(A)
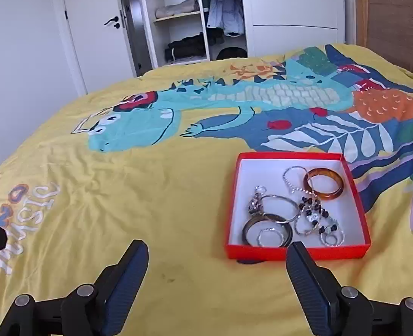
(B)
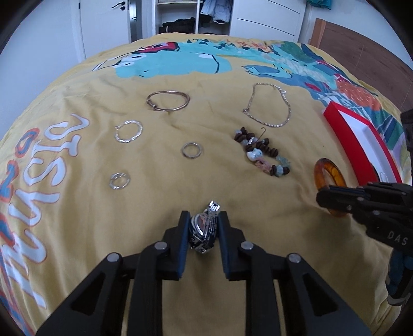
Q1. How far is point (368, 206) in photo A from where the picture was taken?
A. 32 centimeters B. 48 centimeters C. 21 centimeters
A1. A. 32 centimeters

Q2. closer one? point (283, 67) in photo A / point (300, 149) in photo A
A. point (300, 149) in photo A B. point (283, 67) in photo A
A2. A. point (300, 149) in photo A

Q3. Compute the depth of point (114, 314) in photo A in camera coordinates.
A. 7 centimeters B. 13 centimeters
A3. A. 7 centimeters

